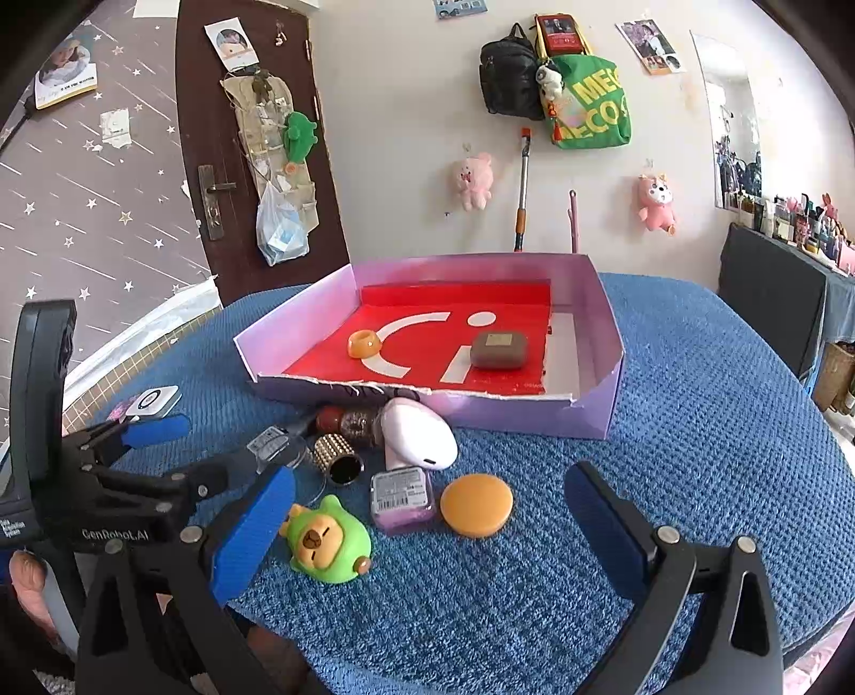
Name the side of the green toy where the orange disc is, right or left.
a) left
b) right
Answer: b
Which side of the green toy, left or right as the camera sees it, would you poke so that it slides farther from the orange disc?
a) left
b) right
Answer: b
